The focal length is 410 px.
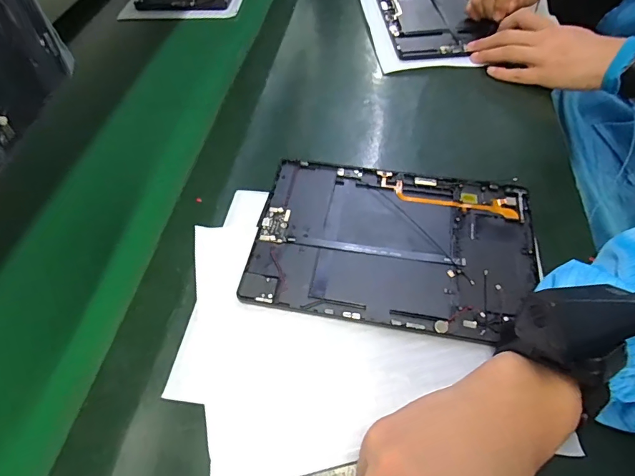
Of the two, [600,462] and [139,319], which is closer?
[600,462]

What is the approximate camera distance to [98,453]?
0.281 metres

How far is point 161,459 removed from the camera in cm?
27.8

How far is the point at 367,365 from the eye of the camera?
0.982ft

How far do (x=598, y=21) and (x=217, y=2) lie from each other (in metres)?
0.618

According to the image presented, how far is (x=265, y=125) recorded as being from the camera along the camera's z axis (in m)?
0.465

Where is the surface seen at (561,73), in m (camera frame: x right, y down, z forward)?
(0.288, -0.194, 0.471)

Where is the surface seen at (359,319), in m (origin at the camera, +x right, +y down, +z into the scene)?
(0.032, 0.062, 0.318)

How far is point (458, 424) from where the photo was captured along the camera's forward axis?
217mm

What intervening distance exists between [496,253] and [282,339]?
19.1cm

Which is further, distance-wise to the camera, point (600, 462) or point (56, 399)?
point (56, 399)

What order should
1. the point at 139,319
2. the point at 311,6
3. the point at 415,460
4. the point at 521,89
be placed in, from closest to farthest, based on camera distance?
the point at 415,460 → the point at 139,319 → the point at 521,89 → the point at 311,6

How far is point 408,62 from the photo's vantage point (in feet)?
1.744

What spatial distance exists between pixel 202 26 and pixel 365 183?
41.0 centimetres

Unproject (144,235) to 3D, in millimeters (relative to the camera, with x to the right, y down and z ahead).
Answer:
(-162, -3, 388)

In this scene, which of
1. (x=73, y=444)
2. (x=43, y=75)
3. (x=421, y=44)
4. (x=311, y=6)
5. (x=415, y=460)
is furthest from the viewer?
(x=311, y=6)

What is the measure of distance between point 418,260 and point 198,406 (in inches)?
7.90

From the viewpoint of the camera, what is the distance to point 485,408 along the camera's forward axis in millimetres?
226

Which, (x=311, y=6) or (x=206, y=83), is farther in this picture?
(x=311, y=6)

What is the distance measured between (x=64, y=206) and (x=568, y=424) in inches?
17.85

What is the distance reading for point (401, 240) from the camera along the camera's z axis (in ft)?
1.164

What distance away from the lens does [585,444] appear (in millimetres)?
272

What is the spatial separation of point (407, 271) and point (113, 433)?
0.244 meters
